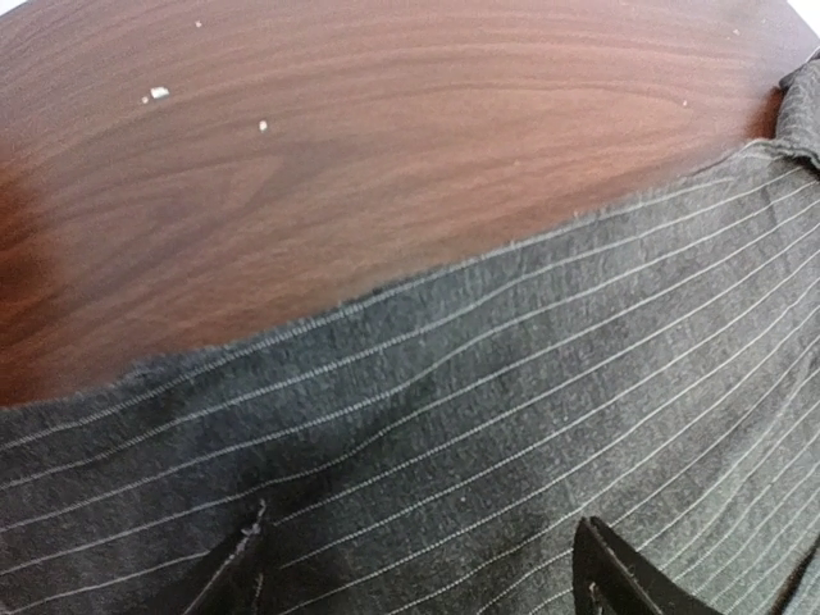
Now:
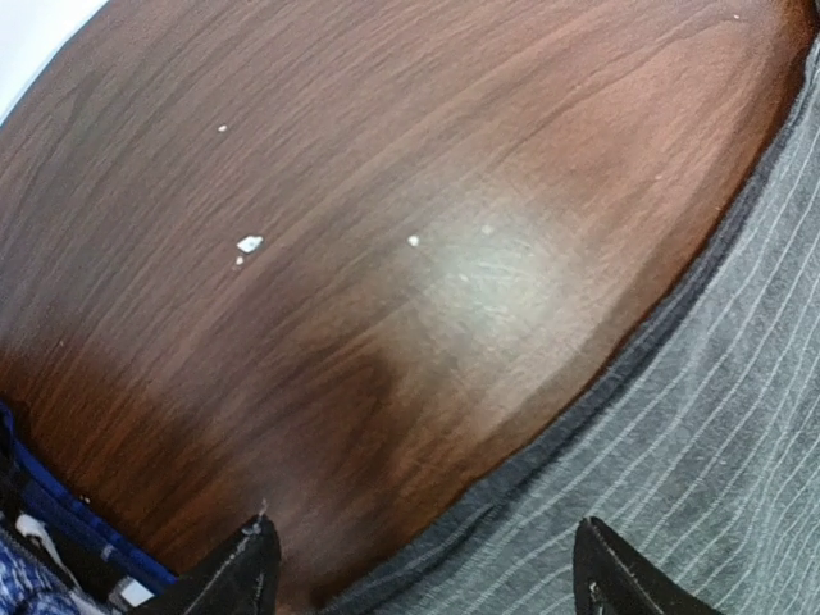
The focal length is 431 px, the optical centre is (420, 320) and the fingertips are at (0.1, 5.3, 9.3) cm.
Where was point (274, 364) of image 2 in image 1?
[113, 172]
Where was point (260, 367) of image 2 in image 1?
[104, 170]
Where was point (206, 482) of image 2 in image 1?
[13, 243]
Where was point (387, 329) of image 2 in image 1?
[202, 176]
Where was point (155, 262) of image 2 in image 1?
[100, 83]
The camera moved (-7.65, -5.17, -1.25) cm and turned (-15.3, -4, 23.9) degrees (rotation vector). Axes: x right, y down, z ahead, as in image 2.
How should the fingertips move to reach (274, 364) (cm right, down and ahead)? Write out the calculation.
Match in image 1: (113, 172)
Lens distortion: too large to triangulate
Depth by eye ≈ 13.3 cm
Right of the camera ≈ -4.7 cm
Down from the camera ≈ 1.4 cm
From the fingertips = (right, down, depth) − fingertips = (-4.7, 1.4, 13.3) − (0.1, 5.3, 9.3) = (-4.8, -3.9, 4.0) cm
Between the fingers? no
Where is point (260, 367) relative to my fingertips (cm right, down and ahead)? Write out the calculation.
Match in image 1: (104, 170)
Lens distortion: too large to triangulate
Depth by eye ≈ 13.3 cm
Right of the camera ≈ -5.2 cm
Down from the camera ≈ 1.5 cm
From the fingertips = (right, down, depth) − fingertips = (-5.2, 1.5, 13.3) − (0.1, 5.3, 9.3) = (-5.3, -3.8, 4.0) cm
Between the fingers? no
